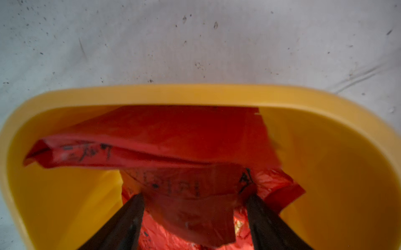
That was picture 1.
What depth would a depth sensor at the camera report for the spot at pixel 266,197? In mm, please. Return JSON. {"value_mm": 87}
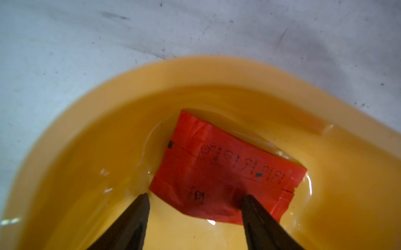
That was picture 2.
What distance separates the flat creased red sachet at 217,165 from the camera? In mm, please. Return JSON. {"value_mm": 87}
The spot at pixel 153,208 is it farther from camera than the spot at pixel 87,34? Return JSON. {"value": true}
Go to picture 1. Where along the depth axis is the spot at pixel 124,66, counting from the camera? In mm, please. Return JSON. {"value_mm": 108}
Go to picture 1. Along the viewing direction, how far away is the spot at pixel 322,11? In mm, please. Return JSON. {"value_mm": 83}
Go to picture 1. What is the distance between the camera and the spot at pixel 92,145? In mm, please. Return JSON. {"value_mm": 61}
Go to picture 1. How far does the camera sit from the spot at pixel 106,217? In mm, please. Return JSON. {"value_mm": 113}
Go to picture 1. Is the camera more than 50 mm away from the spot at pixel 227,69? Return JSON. {"value": true}
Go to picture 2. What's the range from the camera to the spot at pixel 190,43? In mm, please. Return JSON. {"value_mm": 88}
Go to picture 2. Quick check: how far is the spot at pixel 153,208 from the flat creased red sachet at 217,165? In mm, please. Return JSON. {"value_mm": 58}
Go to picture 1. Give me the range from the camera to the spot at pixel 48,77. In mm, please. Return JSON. {"value_mm": 119}
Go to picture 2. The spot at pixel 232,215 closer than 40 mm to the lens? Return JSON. {"value": false}
